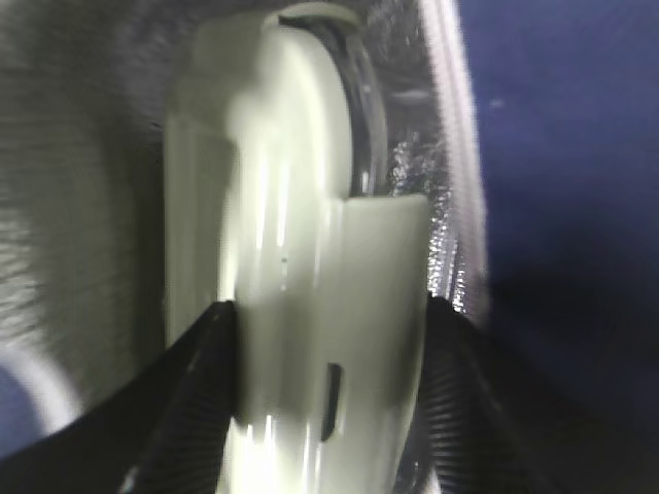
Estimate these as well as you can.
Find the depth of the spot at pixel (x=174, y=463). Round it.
about 3 inches
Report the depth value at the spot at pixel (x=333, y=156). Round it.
about 3 inches
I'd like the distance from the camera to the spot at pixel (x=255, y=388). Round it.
about 4 inches
